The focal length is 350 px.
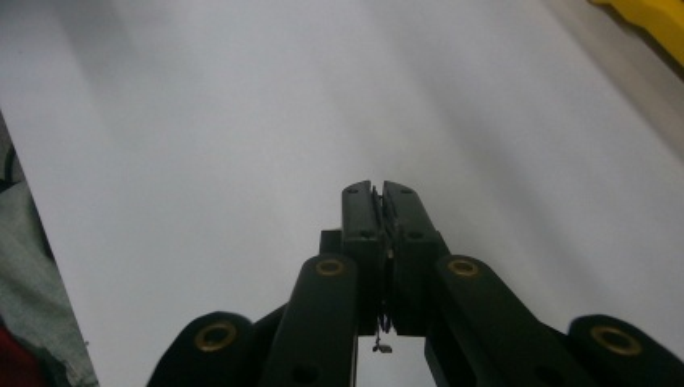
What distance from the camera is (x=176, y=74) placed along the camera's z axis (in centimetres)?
23.9

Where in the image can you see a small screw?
(383, 342)

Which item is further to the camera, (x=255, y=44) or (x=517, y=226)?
(x=255, y=44)

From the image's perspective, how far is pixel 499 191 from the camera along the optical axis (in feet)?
0.663

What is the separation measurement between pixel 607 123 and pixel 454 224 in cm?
10.9

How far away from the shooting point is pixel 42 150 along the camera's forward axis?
0.772 ft

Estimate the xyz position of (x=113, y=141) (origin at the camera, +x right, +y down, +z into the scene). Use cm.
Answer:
(-15.2, -3.5, 23.2)

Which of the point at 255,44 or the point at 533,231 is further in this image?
the point at 255,44

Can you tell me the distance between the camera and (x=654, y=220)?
19.1 cm

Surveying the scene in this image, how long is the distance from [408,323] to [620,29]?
246 millimetres

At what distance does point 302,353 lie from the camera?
5.0cm

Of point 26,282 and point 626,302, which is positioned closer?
point 626,302

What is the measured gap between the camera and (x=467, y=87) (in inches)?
8.54

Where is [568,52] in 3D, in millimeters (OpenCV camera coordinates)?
(141, -87, 215)

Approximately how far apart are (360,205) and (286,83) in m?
0.161

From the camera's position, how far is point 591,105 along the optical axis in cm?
20.7

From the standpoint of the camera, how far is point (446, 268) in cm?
7.0
